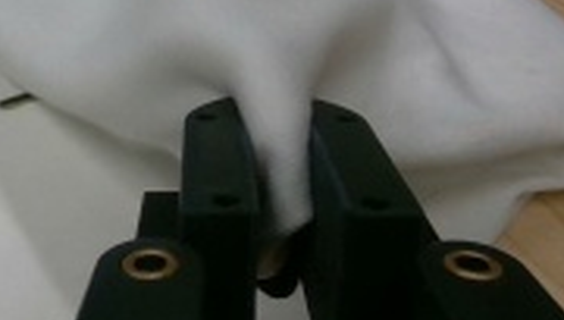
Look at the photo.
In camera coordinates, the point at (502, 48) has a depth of 15.2 centimeters.
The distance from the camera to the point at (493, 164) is 13.8 centimeters.
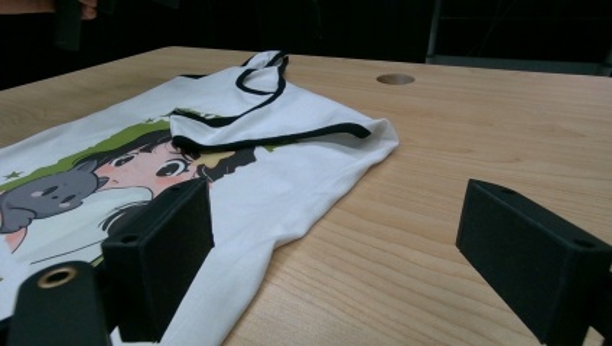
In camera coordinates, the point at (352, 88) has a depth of 39.5 centimeters.
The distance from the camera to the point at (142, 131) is 31.9 centimeters.
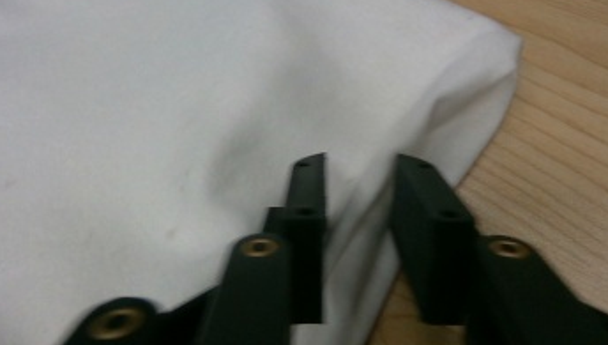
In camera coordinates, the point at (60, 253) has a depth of 9.7 centimeters.
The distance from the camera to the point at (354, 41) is 12.5 centimeters.
